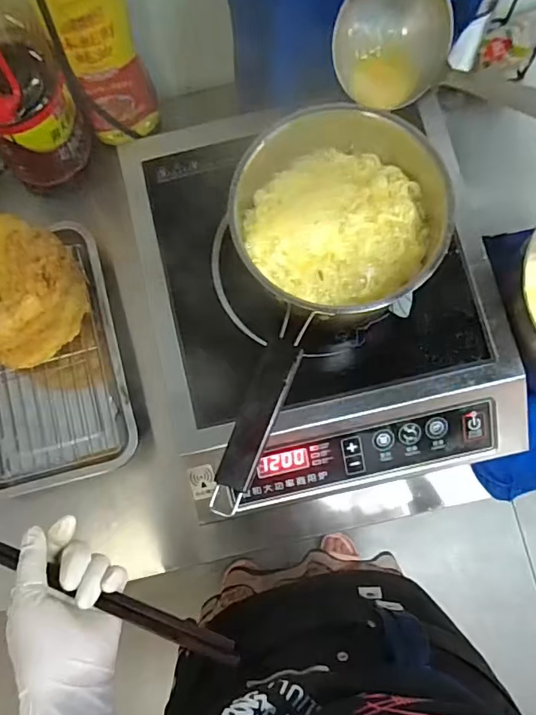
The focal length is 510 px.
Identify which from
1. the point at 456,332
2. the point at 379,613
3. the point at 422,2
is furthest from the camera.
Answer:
the point at 456,332

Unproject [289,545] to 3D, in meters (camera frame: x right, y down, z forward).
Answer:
(0.056, 0.497, 1.254)

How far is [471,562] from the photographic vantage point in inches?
50.34

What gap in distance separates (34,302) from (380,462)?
1.273ft

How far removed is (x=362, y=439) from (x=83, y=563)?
0.941 ft

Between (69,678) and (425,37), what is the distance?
48.0 centimetres

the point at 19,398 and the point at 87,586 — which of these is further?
the point at 19,398

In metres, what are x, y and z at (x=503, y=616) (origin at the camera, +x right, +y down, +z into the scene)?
(0.612, 0.684, 1.248)

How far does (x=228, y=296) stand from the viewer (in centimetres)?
53.9

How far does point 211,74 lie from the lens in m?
0.662

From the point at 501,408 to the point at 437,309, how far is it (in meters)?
0.119

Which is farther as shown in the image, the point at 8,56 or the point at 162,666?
the point at 8,56

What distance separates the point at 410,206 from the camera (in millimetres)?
478

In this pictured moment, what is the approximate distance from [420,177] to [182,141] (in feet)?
0.858

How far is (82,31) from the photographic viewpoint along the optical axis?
1.861 feet

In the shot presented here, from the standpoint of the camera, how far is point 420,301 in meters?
0.549

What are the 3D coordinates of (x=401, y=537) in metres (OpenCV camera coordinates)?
(0.351, 0.485, 1.291)

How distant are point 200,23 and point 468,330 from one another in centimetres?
45.0

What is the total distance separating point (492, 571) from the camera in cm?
127.2

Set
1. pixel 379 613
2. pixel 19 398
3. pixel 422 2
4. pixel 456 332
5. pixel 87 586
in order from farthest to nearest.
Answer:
pixel 19 398, pixel 456 332, pixel 379 613, pixel 422 2, pixel 87 586

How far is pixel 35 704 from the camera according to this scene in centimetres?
28.2

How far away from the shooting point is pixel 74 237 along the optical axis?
2.085 ft

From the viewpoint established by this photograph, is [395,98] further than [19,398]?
No
